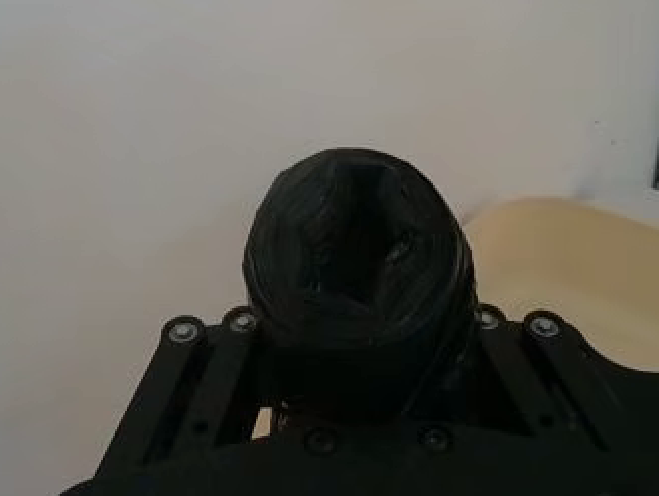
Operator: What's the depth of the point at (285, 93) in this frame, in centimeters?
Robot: 35.3 cm from the camera.
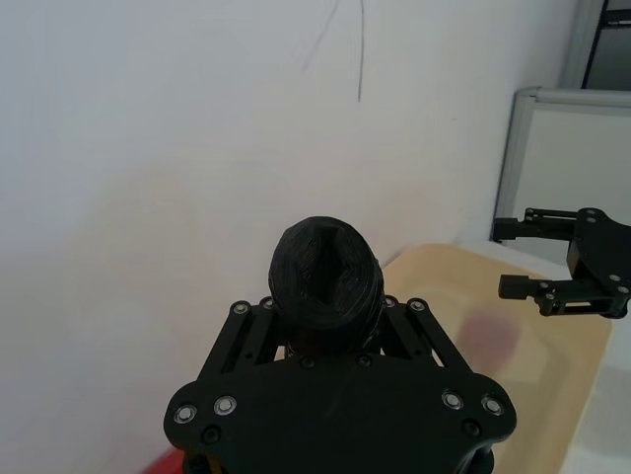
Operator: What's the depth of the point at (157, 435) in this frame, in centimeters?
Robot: 32.8 cm from the camera.
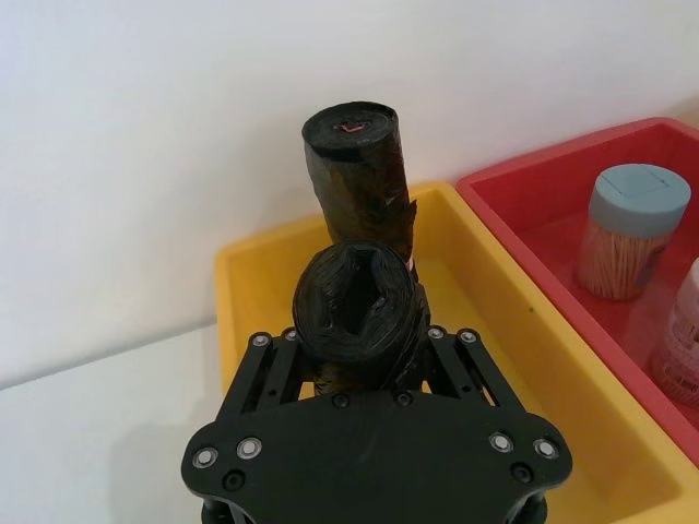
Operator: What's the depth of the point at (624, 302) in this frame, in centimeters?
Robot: 29.3 cm from the camera.
